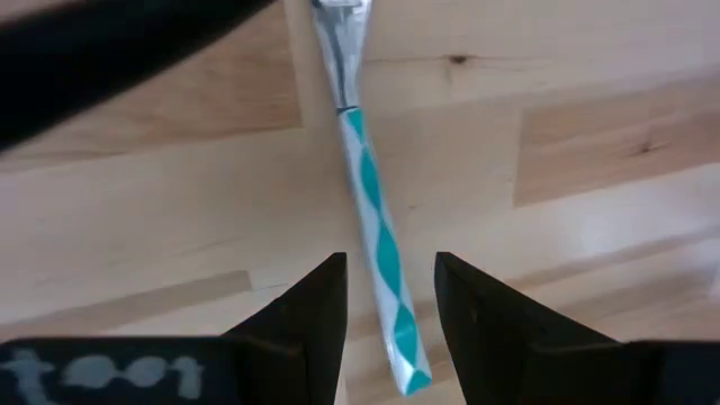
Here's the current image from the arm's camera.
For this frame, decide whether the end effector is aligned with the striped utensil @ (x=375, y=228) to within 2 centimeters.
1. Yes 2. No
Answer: 1. Yes
